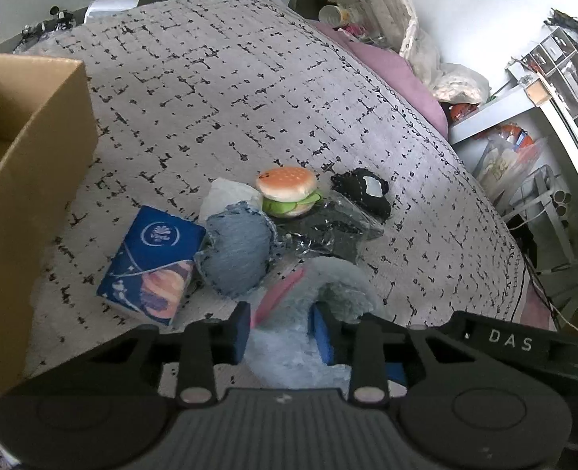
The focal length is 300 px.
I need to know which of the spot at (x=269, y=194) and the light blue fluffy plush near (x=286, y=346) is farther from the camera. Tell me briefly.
The spot at (x=269, y=194) is more distant.
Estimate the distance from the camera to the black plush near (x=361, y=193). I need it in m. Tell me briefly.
I'd say 0.281 meters.
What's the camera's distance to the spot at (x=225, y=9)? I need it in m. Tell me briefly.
Looks like 0.348 meters.
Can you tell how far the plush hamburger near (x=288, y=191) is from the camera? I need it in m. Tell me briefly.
I'd estimate 0.212 meters.
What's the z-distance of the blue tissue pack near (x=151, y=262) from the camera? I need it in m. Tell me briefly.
Close to 0.165 meters.
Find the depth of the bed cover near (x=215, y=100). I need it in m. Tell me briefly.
Approximately 0.274 meters.
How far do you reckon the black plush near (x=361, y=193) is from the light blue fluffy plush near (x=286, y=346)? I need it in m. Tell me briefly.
Roughly 0.182 meters in a straight line.
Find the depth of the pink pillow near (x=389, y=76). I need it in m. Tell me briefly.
Looks like 0.481 meters.
